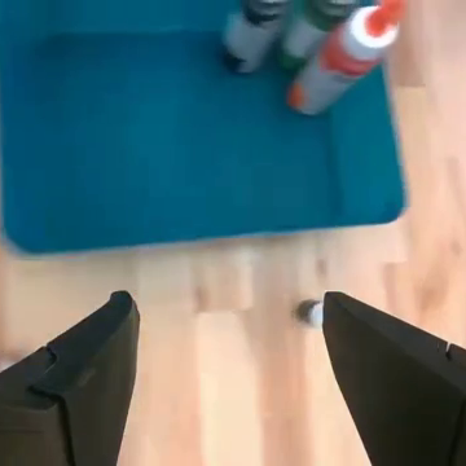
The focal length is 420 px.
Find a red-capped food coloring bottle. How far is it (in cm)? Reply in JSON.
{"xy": [355, 45], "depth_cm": 25.1}
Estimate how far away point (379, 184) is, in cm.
29.2
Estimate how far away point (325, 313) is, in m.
0.104
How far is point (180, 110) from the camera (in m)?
0.330
